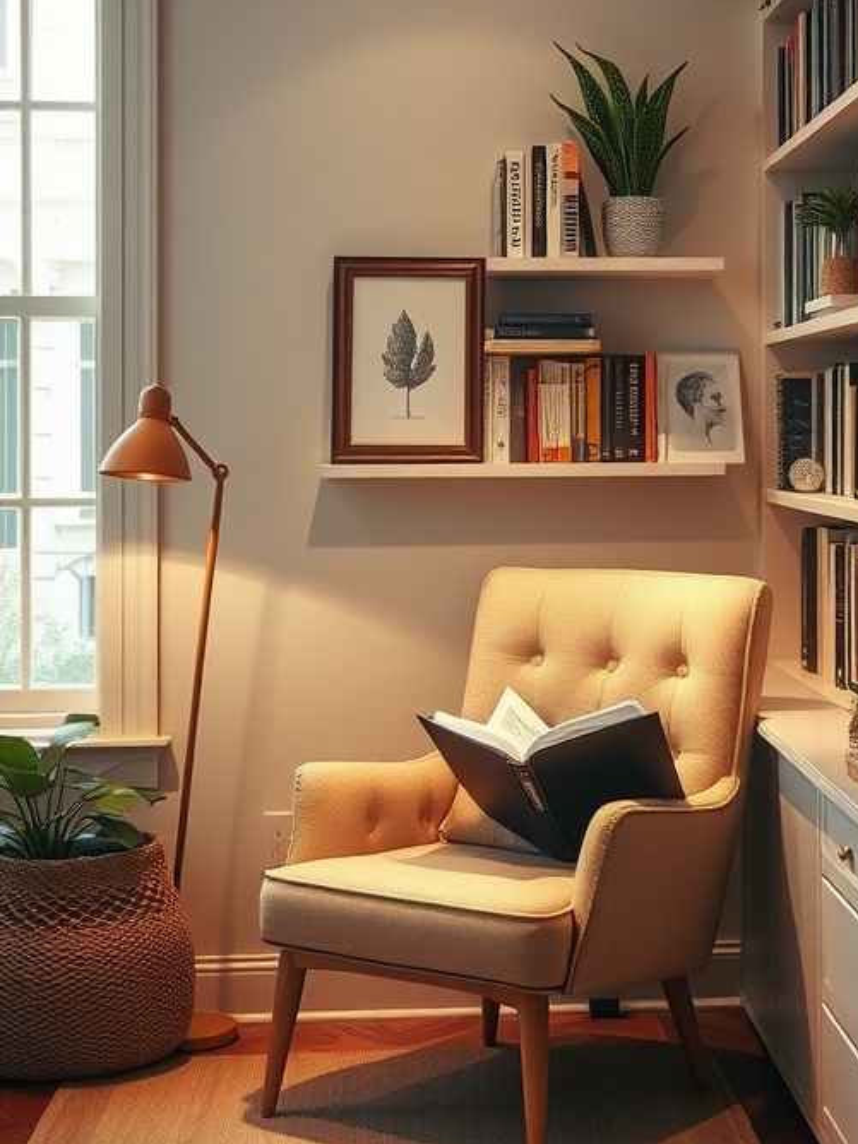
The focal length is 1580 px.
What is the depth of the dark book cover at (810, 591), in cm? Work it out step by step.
Edge pixels: (809, 527), (809, 672)
Real size ≈ 31.8 cm
Apparent size = 672 − 527 = 145 px
Distance = focal length × real size / apparent size = 1580 × 31.8 / 145 = 346.5 cm
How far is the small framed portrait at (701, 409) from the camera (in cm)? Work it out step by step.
Edge pixels: (699, 353), (699, 464)
Real size ≈ 25.1 cm
Apparent size = 464 − 353 = 111 px
Distance = focal length × real size / apparent size = 1580 × 25.1 / 111 = 357.3 cm
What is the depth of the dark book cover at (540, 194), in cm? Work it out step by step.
Edge pixels: (539, 144), (538, 258)
Real size ≈ 24.8 cm
Apparent size = √((539 − 538)² + (258 − 144)²) = 114 px
Distance = focal length × real size / apparent size = 1580 × 24.8 / 114 = 343.7 cm
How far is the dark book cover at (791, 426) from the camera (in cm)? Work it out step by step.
Edge pixels: (789, 375), (789, 489)
Real size ≈ 25.2 cm
Apparent size = 489 − 375 = 114 px
Distance = focal length × real size / apparent size = 1580 × 25.2 / 114 = 349.3 cm
